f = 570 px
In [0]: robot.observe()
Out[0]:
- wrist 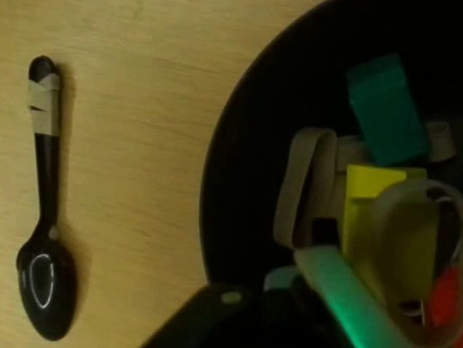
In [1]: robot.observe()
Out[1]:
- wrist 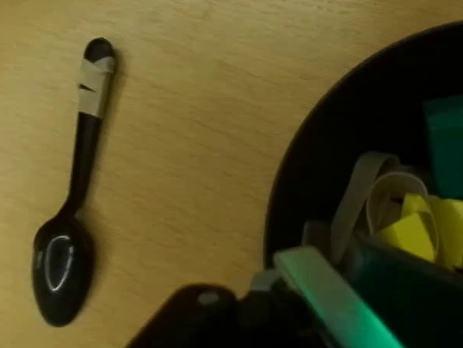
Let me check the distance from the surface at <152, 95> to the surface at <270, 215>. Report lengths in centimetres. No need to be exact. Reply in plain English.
Around 14 centimetres, point to point.
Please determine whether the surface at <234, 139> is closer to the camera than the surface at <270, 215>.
no
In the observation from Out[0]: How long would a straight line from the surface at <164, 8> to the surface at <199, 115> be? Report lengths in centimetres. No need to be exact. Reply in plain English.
Somewhere around 6 centimetres.
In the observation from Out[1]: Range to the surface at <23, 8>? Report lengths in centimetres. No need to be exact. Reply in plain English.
Roughly 36 centimetres from the viewpoint.
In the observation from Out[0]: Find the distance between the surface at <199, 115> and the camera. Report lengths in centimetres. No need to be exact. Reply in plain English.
About 30 centimetres.
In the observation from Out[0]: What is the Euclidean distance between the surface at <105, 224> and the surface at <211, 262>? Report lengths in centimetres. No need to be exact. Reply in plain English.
I get 12 centimetres.
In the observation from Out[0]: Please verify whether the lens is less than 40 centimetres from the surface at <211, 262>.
yes
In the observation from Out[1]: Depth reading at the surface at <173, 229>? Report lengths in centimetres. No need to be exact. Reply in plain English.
About 30 centimetres from the camera.
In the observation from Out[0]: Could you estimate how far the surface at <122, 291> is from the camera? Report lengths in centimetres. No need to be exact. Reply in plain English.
Around 31 centimetres.
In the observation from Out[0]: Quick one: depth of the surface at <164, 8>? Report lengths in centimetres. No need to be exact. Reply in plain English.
Estimated at 31 centimetres.
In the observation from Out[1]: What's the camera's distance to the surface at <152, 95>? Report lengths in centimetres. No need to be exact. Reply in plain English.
That's 32 centimetres.
